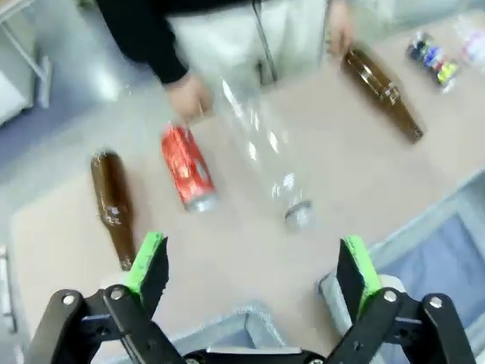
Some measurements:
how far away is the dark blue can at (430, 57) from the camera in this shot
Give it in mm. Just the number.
495
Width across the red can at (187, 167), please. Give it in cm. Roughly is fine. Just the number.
5
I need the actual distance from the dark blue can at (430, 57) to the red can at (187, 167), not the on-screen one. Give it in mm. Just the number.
485
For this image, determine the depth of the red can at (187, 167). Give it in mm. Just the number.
456
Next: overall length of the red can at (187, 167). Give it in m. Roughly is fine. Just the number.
0.14
